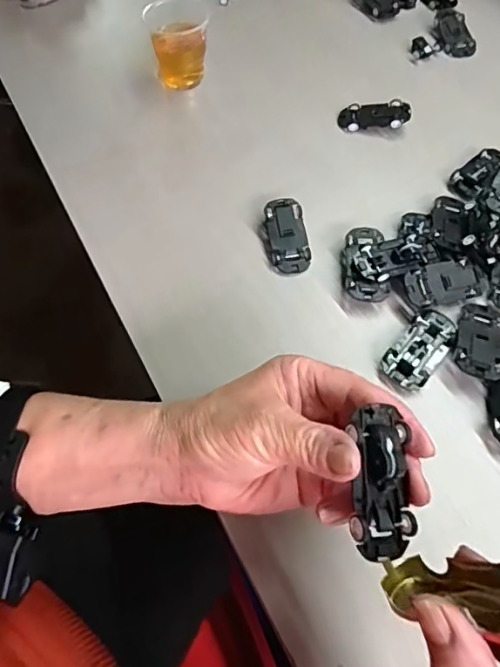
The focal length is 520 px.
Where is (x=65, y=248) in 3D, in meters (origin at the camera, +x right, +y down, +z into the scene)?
(-0.499, -0.233, 1.351)

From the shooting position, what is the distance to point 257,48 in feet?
1.811

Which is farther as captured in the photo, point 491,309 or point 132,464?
point 491,309

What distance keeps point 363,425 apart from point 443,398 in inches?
5.49

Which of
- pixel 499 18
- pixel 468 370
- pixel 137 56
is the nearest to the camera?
pixel 468 370

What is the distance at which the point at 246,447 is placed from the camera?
0.269 metres

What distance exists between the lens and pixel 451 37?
539 mm

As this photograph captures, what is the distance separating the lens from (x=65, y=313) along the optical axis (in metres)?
1.298

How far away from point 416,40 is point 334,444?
487 mm

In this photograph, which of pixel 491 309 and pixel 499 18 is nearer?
pixel 491 309

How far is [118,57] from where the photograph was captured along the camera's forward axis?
0.533 metres

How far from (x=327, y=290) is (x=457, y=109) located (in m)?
0.251

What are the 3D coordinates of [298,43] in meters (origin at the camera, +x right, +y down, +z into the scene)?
(0.056, -0.335, 0.553)

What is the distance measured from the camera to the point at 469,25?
55.3 cm

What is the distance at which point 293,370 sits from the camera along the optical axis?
0.960ft

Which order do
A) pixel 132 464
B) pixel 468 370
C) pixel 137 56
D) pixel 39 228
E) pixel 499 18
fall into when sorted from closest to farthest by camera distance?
pixel 132 464
pixel 468 370
pixel 137 56
pixel 499 18
pixel 39 228

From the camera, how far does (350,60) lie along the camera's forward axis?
534 mm

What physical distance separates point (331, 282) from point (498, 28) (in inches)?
15.90

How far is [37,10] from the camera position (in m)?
0.580

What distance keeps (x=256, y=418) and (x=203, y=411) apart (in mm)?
31

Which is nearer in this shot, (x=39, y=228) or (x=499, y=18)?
(x=499, y=18)

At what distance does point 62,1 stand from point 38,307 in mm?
847

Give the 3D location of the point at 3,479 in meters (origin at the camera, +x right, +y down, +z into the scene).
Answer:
(-0.138, 0.078, 0.298)
